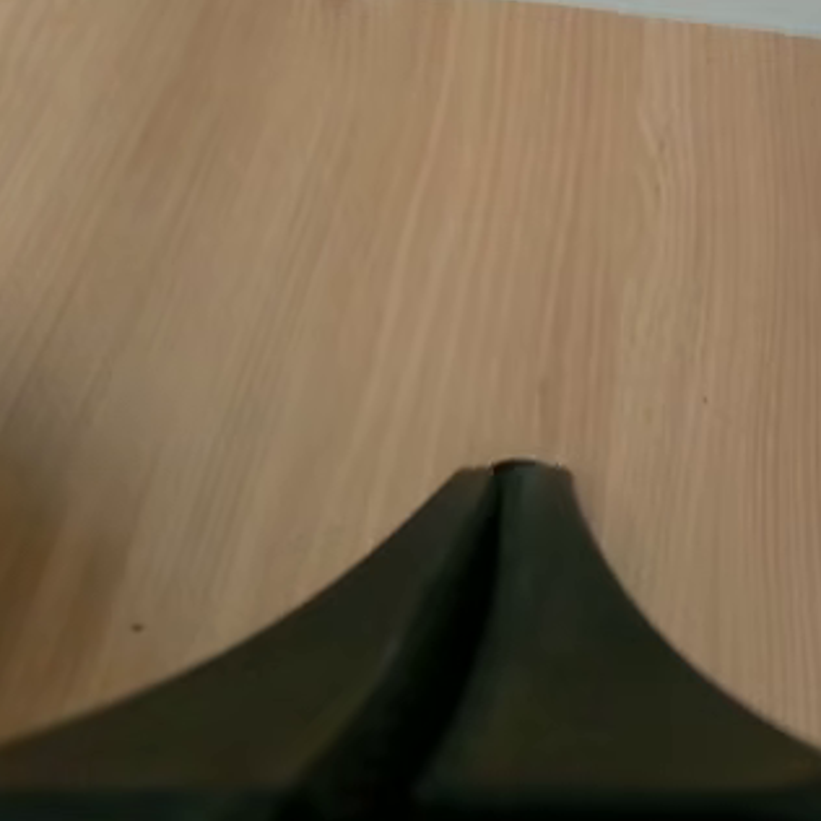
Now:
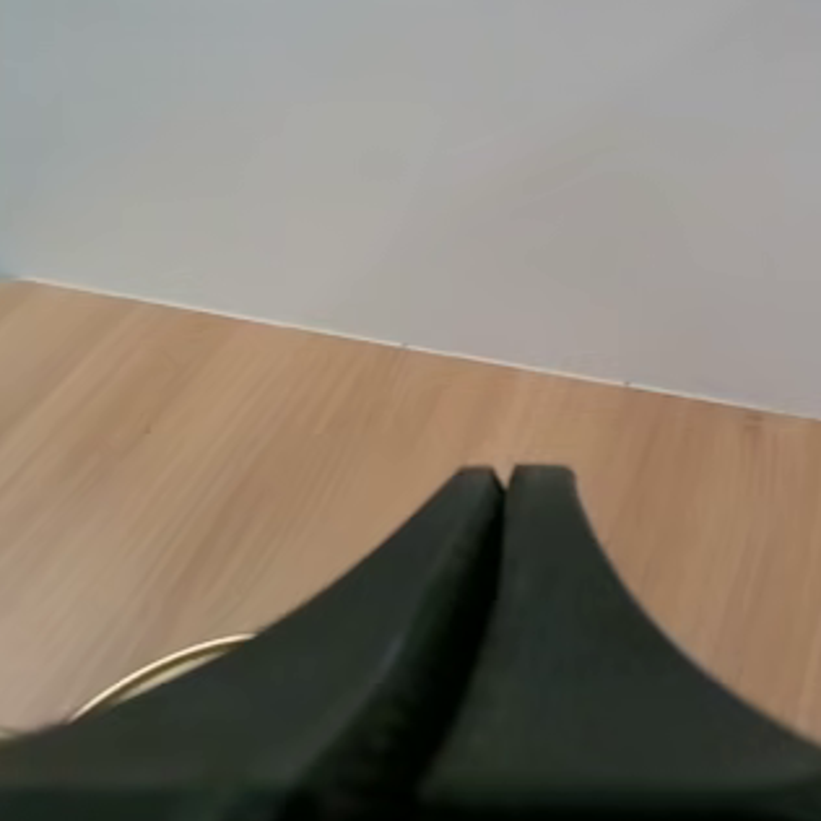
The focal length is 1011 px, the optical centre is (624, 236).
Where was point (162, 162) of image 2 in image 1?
out of view
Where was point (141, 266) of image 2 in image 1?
out of view
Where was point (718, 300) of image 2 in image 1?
out of view
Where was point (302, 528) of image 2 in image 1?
out of view
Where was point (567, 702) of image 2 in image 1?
on the gripper
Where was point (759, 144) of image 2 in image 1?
out of view
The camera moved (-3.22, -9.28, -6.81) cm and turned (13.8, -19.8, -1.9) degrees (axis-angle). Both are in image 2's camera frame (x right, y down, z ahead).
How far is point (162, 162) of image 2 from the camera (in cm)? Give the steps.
Match in image 1: out of view, so can't triangulate
Estimated depth ≈ 54.9 cm
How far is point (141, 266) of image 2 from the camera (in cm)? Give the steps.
Match in image 1: out of view, so can't triangulate
Estimated depth ≈ 62.4 cm
